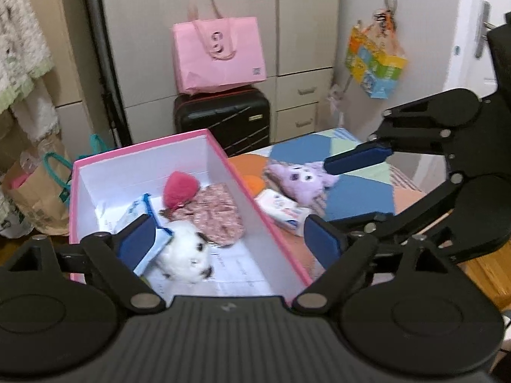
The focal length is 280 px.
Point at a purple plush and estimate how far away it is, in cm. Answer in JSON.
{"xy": [302, 182], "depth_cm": 41.8}
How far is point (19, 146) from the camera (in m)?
1.045
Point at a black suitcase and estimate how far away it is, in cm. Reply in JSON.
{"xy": [237, 116], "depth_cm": 100.8}
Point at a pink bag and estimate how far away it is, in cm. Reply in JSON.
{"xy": [218, 54], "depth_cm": 97.2}
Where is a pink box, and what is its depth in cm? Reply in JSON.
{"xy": [108, 181], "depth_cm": 40.1}
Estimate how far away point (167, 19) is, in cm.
94.5
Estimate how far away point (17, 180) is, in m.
0.869
